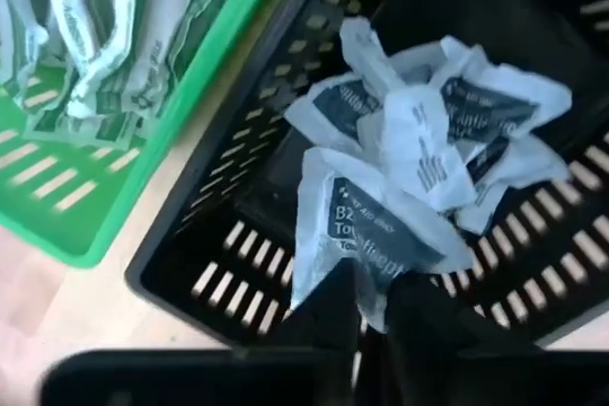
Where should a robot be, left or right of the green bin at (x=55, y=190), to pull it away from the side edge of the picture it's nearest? right
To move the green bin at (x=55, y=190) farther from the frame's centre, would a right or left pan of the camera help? right
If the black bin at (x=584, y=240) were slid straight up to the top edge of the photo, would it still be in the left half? no
